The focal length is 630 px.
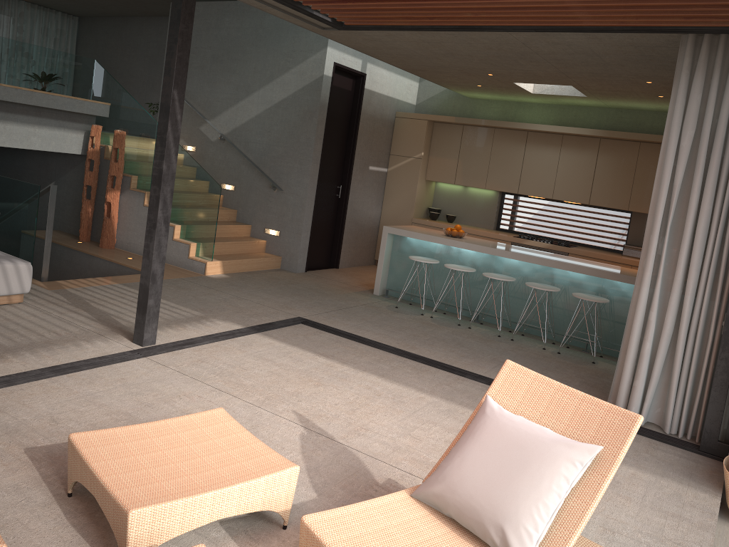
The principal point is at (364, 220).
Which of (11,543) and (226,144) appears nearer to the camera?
(11,543)

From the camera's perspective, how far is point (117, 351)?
4.69m

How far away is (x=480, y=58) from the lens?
6795 millimetres

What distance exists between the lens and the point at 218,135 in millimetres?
9652

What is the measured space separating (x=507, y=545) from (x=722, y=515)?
7.79ft

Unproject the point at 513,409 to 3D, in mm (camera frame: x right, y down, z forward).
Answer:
(678, 857, 2860)

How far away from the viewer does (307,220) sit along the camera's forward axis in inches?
348

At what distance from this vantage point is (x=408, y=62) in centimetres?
772

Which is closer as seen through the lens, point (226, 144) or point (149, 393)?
point (149, 393)

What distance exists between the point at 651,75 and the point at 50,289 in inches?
250

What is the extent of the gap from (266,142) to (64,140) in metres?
2.75

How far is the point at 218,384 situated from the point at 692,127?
3.88 metres

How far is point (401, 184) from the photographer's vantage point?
10.3 m

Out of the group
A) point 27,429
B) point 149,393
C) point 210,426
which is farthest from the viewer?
point 149,393

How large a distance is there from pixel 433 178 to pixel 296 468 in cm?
776

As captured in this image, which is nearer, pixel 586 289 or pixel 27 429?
pixel 27 429

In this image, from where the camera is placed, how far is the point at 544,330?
6972 mm

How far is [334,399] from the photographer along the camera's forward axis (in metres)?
4.43

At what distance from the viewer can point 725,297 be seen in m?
4.44

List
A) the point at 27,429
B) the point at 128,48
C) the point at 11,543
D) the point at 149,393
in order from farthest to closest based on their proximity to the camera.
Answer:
1. the point at 128,48
2. the point at 149,393
3. the point at 27,429
4. the point at 11,543

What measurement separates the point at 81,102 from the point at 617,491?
25.6ft

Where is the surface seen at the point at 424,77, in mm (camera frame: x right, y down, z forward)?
(835, -1989, 8729)

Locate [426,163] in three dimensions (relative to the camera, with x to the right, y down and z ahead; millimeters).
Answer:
(1012, -929, 10220)
